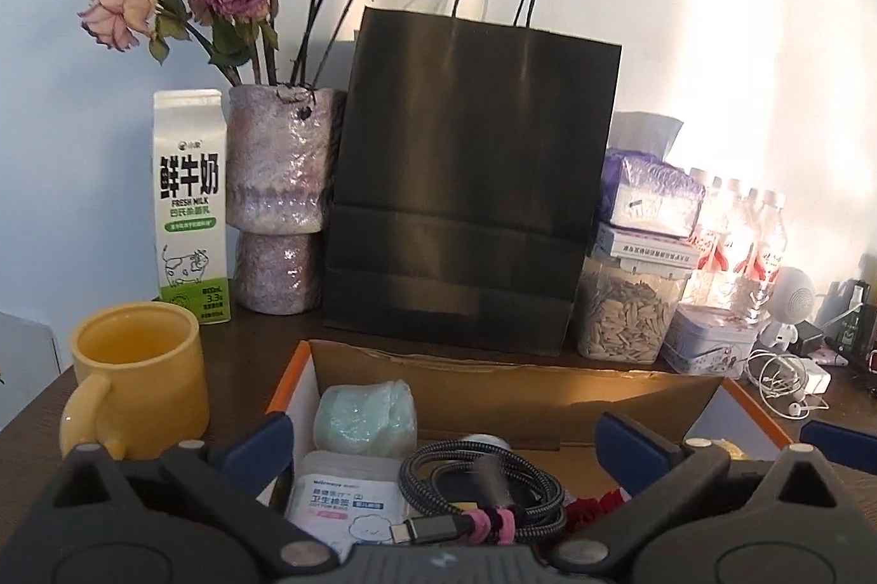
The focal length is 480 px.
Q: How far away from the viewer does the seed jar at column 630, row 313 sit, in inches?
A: About 18.5 in.
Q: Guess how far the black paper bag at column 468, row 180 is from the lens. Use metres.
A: I'd say 0.440 m.
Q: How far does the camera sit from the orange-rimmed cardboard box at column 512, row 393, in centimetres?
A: The depth is 32.2 cm.
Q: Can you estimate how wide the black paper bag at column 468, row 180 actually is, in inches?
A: Around 10.0 in, I'd say.
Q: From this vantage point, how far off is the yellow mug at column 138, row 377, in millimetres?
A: Looks like 233 mm.
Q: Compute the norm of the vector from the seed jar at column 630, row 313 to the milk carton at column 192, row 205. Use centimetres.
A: ~44.6 cm
